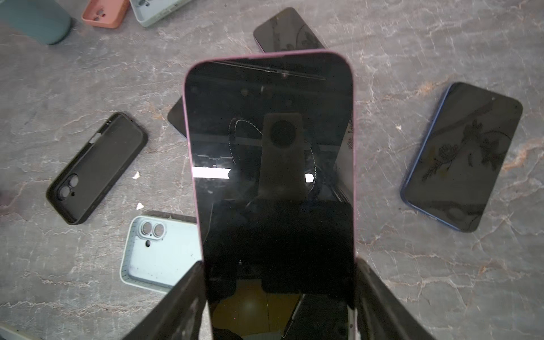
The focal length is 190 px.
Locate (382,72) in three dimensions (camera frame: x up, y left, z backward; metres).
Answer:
(0.109, -0.132, -0.246)

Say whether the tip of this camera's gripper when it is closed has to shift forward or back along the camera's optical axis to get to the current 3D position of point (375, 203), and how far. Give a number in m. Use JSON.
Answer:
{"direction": "forward", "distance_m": 0.118}

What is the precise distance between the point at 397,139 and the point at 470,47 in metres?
0.14

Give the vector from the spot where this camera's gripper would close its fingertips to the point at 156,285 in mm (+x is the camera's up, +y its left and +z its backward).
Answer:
(-86, 145, -135)

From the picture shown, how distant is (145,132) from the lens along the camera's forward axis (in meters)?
0.28

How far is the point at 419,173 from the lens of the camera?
0.20 metres

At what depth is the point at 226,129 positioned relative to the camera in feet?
0.28

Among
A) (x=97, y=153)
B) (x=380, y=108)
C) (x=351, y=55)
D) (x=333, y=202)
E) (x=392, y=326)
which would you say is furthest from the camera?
(x=97, y=153)

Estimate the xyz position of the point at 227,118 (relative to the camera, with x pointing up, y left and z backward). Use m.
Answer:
(0.018, 0.022, -0.083)

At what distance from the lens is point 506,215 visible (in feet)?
0.62

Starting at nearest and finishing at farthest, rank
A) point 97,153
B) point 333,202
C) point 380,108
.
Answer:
point 333,202 → point 380,108 → point 97,153

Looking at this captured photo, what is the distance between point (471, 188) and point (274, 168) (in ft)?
0.73

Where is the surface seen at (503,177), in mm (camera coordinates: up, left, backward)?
(-14, -232, -199)

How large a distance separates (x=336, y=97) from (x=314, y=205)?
0.04 meters

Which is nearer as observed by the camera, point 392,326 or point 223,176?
point 392,326

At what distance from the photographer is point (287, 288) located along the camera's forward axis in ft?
0.29

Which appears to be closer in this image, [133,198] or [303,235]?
[303,235]

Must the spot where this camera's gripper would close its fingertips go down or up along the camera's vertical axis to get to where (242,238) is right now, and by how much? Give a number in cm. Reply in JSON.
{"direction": "up", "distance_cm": 1.8}

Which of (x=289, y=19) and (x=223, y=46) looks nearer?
(x=289, y=19)

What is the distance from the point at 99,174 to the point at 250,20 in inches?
12.24

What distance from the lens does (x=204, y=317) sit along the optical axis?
0.667ft

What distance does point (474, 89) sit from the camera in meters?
0.21

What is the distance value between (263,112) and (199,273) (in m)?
0.07

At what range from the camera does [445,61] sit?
9.31 inches

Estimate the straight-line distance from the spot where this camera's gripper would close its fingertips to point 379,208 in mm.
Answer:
160

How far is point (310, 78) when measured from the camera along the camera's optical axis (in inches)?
3.10

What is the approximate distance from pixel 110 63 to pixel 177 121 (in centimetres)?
19.0
